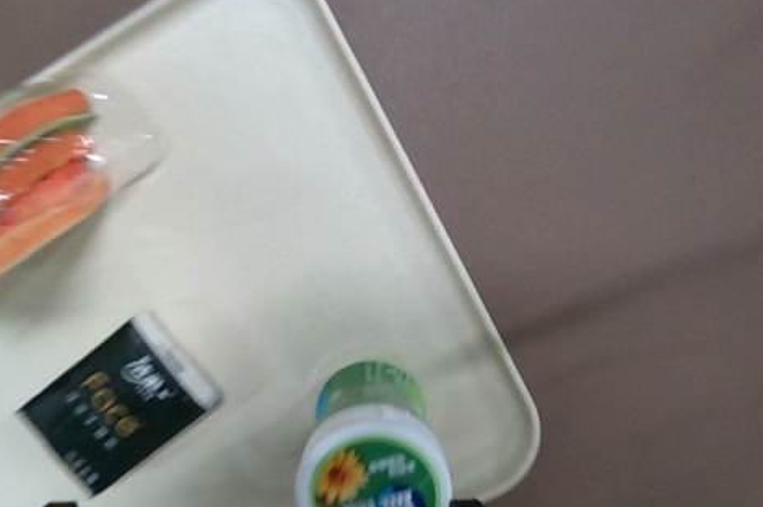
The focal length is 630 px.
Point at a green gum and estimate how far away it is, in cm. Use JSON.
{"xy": [376, 483], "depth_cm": 20.9}
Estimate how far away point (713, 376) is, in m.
0.284
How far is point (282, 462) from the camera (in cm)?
30.6
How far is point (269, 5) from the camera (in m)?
0.272
